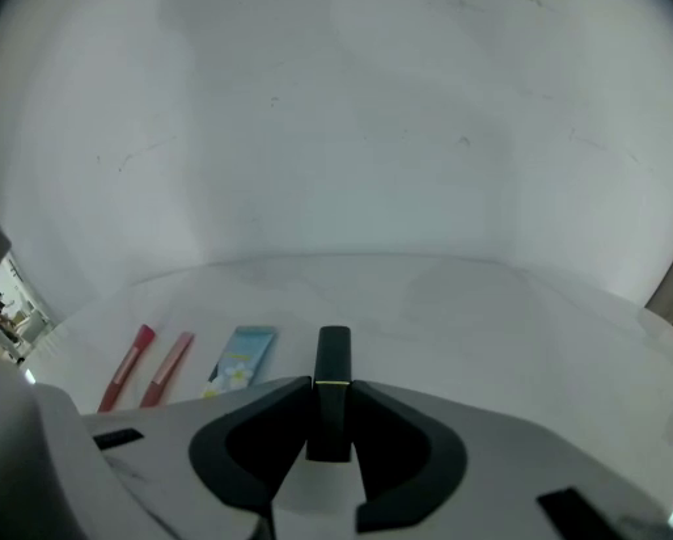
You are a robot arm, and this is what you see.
Prompt: The spot at [190, 180] is how far from the camera (centimetres)? Use a full sentence.
Response: Seen from the camera, the spot at [190, 180] lies at a depth of 19.3 cm.

Prompt: closer one? the spot at [208, 258] / the spot at [248, 119]
Use a full sentence.
Response: Weighing the spot at [208, 258] against the spot at [248, 119] for camera distance, the nearer is the spot at [248, 119].

Prompt: Say the depth of the blue tube at [241, 358]. Give it in centimetres. Use a full sentence.
Response: The depth of the blue tube at [241, 358] is 12.5 cm.

